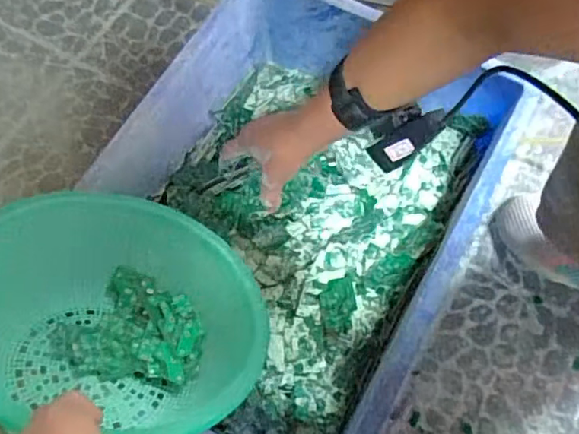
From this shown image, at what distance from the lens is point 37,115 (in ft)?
2.590

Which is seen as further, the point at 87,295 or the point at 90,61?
the point at 90,61

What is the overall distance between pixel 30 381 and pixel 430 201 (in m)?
0.434

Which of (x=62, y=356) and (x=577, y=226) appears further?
(x=577, y=226)

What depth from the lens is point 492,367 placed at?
0.643 meters

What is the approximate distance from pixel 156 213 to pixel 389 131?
0.214m

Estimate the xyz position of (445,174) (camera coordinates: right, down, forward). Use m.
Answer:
(0.180, -0.049, 0.656)

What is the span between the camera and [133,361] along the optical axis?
0.470 meters

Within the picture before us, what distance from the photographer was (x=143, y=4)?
860 millimetres

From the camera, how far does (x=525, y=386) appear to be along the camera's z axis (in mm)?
634

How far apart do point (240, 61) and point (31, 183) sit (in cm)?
31.2

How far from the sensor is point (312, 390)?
1.924 ft

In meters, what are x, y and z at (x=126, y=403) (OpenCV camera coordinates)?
(-0.126, 0.145, 0.455)

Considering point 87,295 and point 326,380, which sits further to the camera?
point 326,380

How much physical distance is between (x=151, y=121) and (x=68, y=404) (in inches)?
13.75

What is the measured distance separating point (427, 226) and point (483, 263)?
108 millimetres

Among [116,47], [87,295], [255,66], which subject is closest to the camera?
[87,295]

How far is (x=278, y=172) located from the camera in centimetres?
57.2

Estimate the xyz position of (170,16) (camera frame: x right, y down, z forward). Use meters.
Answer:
(-0.176, -0.297, 0.846)

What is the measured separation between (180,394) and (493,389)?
1.167 feet

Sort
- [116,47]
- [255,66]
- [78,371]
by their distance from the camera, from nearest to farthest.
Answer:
[78,371], [255,66], [116,47]

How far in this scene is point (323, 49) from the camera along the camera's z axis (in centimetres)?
70.0

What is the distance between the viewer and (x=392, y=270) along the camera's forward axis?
60.3 centimetres
